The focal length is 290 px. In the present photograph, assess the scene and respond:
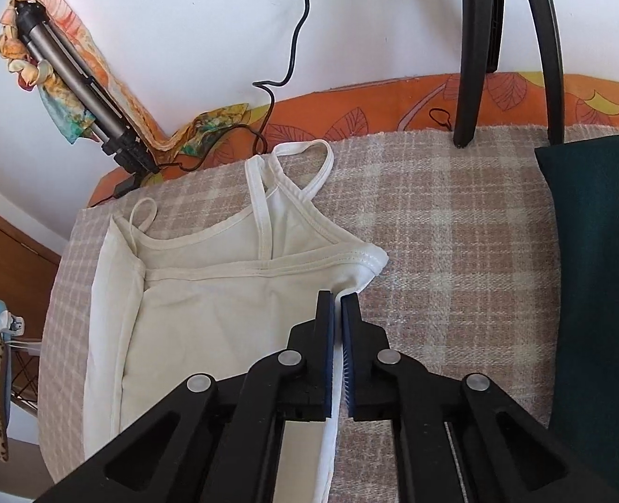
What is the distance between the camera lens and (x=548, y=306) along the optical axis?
10.5 centimetres

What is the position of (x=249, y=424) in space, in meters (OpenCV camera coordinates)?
(-0.014, 0.039, 0.055)

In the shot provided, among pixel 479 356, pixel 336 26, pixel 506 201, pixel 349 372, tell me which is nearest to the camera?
pixel 349 372

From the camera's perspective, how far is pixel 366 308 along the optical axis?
14.9 centimetres

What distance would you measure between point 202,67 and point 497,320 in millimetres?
327

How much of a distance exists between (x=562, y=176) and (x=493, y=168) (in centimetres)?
5.3

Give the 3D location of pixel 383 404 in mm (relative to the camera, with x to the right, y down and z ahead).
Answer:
(19, 41, 67)

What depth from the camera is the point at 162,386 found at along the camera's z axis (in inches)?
7.17

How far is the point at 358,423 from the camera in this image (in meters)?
0.125

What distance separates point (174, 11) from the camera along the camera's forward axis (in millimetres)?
174

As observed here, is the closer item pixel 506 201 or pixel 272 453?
pixel 272 453

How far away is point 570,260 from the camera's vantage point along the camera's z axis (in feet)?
0.285

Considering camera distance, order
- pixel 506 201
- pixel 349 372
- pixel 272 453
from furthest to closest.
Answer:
pixel 506 201 → pixel 349 372 → pixel 272 453

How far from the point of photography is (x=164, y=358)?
191 mm

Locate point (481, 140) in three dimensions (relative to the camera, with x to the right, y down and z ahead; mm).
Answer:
(113, -71, 155)

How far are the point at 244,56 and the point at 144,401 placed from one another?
31.8cm

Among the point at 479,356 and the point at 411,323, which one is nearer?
the point at 479,356

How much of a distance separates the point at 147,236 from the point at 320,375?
25.9cm

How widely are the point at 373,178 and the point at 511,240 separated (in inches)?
3.78

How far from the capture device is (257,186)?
19.9 cm

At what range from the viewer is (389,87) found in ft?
0.718

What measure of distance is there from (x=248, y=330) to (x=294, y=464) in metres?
0.087

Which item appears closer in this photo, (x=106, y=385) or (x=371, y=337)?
(x=371, y=337)
